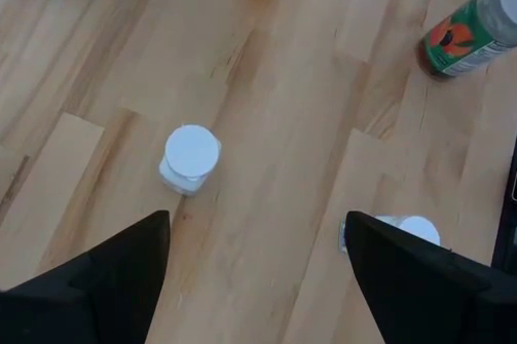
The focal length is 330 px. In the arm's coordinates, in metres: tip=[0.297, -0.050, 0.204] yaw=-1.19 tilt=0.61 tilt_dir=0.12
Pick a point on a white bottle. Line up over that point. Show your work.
White bottle: at (192, 149)
Spot straight below the gripper: (205, 244)
Gap right in the image ≈ -0.017 m
Gap up in the image ≈ 0.065 m
Image right, in the arm's axes = (cos(yaw), sin(yaw)) = (cos(-1.19), sin(-1.19)) = (0.372, -0.928)
Image up, in the arm's axes = (-sin(yaw), cos(yaw)) = (0.928, 0.372)
Move = gap right * image right + gap up * image up = -0.017 * (0.372, -0.928) + 0.065 * (0.928, 0.372) = (0.054, 0.040) m
New position = tip + move = (0.297, -0.050) + (0.054, 0.040) = (0.351, -0.010) m
Distance to move = sqrt(0.054^2 + 0.040^2) = 0.067 m
Lined up before the move (within 0.02 m)? 0.067 >= 0.02, so no
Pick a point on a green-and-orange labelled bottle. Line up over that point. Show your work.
Green-and-orange labelled bottle: at (493, 24)
Spot straight below the gripper: (205, 244)
Gap right in the image ≈ 0.251 m
Gap up in the image ≈ 0.192 m
Image right, in the arm's axes = (cos(yaw), sin(yaw)) = (cos(-1.19), sin(-1.19)) = (0.372, -0.928)
Image up, in the arm's axes = (-sin(yaw), cos(yaw)) = (0.928, 0.372)
Move = gap right * image right + gap up * image up = 0.251 * (0.372, -0.928) + 0.192 * (0.928, 0.372) = (0.272, -0.162) m
New position = tip + move = (0.297, -0.050) + (0.272, -0.162) = (0.569, -0.212) m
Distance to move = sqrt(0.272^2 + (-0.162)^2) = 0.317 m
Lined up before the move (within 0.02 m)? 0.317 >= 0.02, so no
